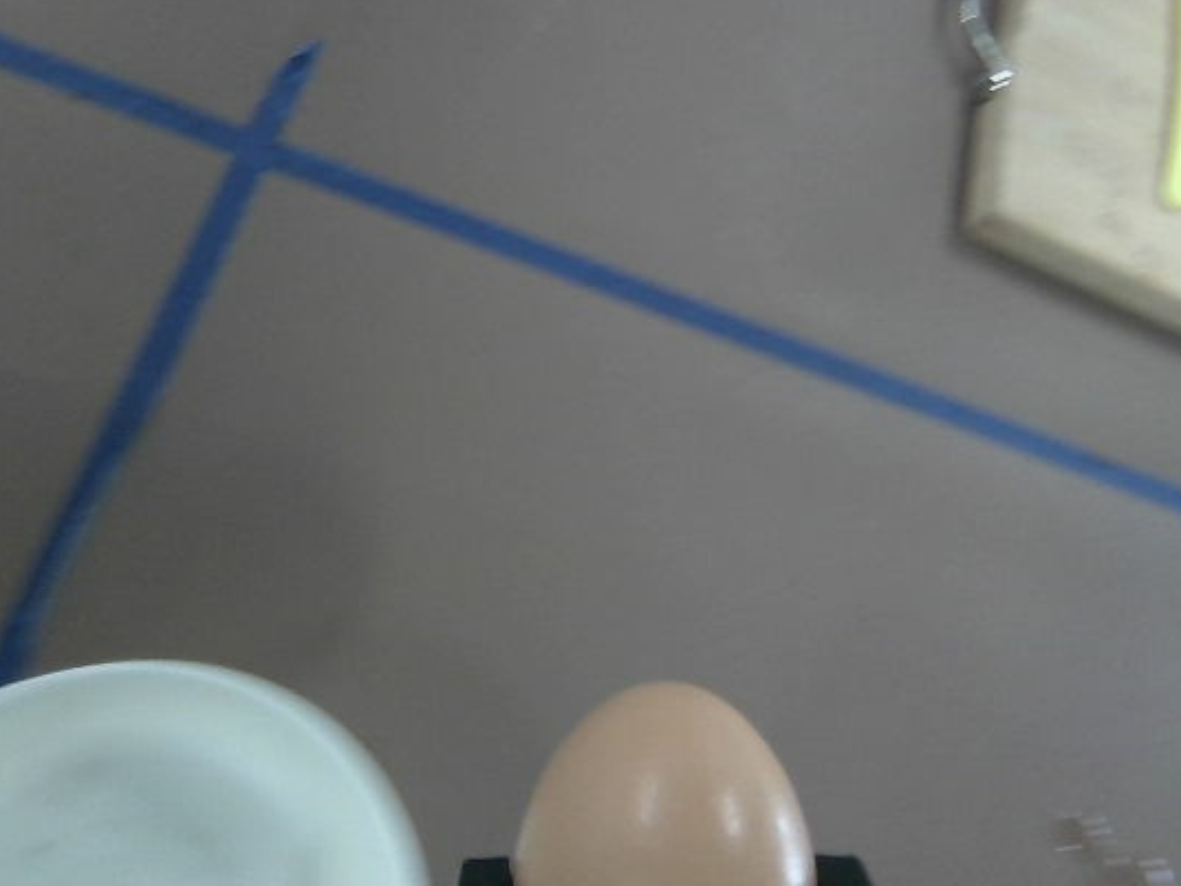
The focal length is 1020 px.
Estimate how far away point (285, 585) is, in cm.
29.0
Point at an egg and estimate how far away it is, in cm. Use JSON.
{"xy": [664, 792], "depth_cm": 15.2}
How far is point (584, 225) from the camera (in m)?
0.38
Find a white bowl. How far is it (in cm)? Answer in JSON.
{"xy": [155, 774], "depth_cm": 24.4}
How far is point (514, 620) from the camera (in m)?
0.31
